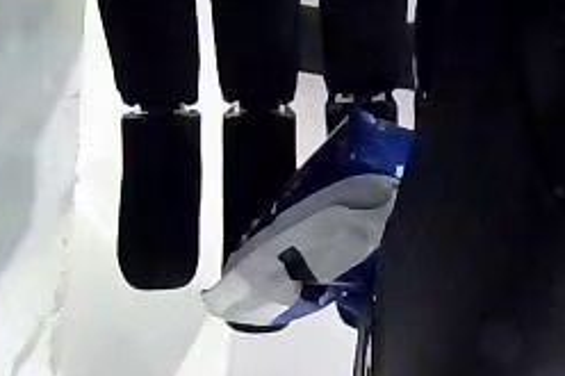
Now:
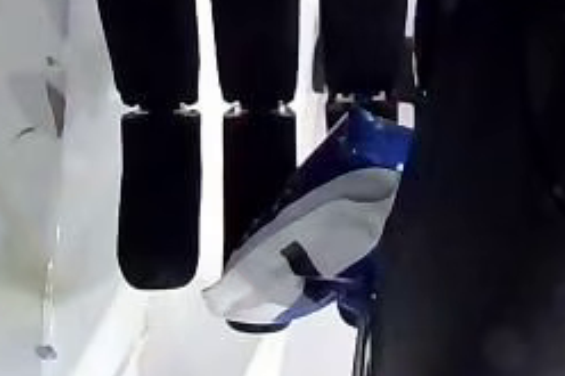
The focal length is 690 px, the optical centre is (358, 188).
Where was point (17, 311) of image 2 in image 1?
out of view
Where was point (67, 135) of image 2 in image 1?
out of view
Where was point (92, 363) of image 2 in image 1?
out of view
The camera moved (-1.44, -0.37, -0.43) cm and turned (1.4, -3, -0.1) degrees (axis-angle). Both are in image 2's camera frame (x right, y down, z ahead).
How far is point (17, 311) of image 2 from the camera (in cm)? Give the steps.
Match in image 1: out of view, so can't triangulate
Depth by eye ≈ 16.7 cm
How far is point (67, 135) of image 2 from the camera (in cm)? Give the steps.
Match in image 1: out of view, so can't triangulate
Depth by eye ≈ 16.1 cm
